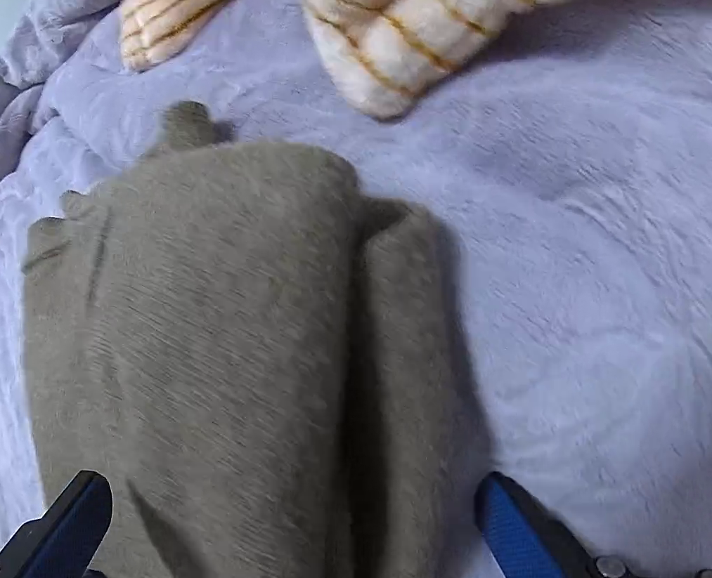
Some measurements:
Would you say the spot at (x=561, y=120) sits under 0.06 meters away from the camera? (Y/N)
Answer: N
Would you say the spot at (x=623, y=517) sits under 0.1 meters away from the camera? (Y/N)
Answer: Y
Would you say the spot at (x=316, y=556) sits under 0.04 meters away from the camera? (Y/N)
Answer: N
